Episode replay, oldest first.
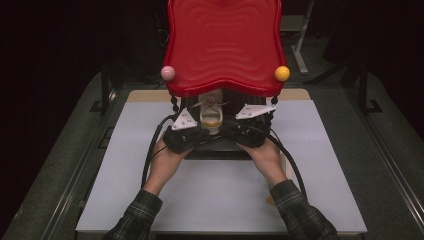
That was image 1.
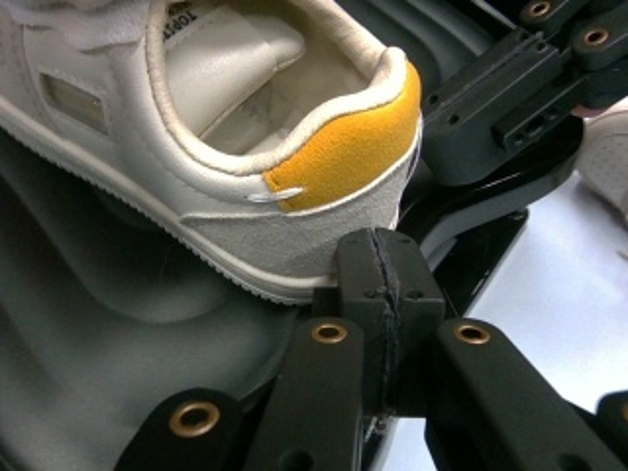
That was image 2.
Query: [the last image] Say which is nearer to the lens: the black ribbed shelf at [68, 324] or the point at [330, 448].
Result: The point at [330, 448] is nearer.
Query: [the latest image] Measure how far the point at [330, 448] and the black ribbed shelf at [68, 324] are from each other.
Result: About 12.1 centimetres.
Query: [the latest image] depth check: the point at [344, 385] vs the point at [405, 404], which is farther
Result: The point at [405, 404] lies farther out.
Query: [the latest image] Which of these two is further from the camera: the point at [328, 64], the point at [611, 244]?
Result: the point at [611, 244]
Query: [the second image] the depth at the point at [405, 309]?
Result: About 7.7 centimetres from the camera.
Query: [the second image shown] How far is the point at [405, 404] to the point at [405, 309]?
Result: approx 1.9 centimetres
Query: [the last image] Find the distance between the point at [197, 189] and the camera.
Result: About 10.6 centimetres.
